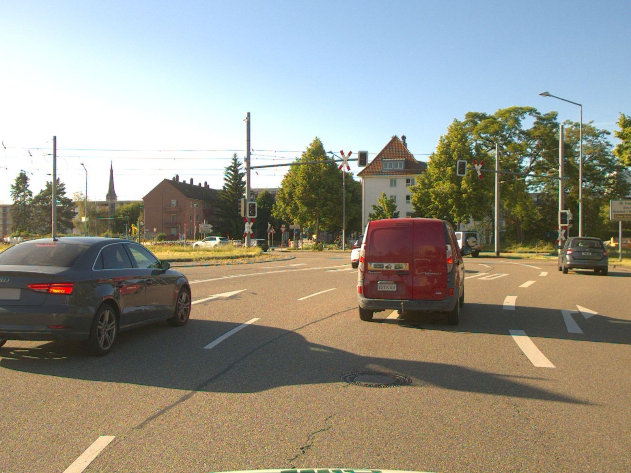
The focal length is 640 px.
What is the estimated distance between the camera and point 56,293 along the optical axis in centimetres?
674

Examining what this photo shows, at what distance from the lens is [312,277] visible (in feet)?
67.4

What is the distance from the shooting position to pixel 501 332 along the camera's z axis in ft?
33.7

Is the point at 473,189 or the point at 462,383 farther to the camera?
the point at 473,189

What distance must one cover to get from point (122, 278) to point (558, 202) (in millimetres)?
71625

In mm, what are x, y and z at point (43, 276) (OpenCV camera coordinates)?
(-2917, 408, 6761)

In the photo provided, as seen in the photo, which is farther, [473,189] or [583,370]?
[473,189]

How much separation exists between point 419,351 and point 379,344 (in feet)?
2.24

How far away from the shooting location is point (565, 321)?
455 inches

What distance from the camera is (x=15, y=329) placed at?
6.48 m

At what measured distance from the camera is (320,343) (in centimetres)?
889

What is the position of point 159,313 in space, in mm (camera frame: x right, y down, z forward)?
(-2288, 1081, 9318)

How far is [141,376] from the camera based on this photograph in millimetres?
6795

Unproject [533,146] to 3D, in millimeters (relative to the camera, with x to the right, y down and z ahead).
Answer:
(20480, -8050, 60424)

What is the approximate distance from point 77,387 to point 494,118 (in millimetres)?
64017

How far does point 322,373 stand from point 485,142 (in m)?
57.2

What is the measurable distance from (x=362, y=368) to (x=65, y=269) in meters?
3.58

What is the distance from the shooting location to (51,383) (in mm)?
6375

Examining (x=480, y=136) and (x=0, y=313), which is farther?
(x=480, y=136)

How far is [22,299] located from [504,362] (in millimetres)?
5769

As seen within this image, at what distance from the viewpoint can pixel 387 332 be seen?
10043 millimetres

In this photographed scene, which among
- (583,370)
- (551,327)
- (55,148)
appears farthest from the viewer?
(55,148)

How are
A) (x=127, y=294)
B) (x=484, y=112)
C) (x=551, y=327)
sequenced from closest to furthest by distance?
(x=127, y=294)
(x=551, y=327)
(x=484, y=112)
